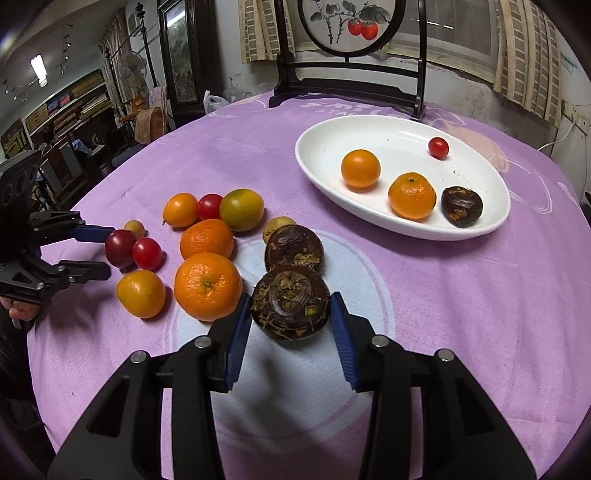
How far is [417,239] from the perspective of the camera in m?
0.172

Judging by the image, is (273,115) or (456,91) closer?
(273,115)

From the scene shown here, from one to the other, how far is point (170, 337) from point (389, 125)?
376 millimetres

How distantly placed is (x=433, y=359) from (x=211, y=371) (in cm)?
8.0

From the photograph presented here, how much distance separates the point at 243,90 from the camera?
1258 mm

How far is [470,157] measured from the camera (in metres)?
0.224

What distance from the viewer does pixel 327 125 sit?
0.918 feet

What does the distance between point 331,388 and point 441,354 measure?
70mm

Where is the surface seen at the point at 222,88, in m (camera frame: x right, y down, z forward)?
(-0.505, -1.105, 1.317)

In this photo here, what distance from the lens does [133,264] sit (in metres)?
0.185

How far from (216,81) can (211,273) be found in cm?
165.0

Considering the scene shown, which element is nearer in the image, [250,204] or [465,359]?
[465,359]

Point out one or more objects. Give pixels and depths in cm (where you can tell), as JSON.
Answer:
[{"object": "cherry tomato", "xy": [439, 148], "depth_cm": 24.2}, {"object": "white oval dish", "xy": [373, 218], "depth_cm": 15.6}, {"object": "dark brown water chestnut", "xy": [290, 308]}]

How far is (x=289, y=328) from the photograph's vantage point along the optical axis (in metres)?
0.103

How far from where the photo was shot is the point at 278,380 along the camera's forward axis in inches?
4.52

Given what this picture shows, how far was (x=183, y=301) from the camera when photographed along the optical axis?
0.126 m

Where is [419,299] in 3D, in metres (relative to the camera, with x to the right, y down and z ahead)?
(0.088, 0.040, 0.137)
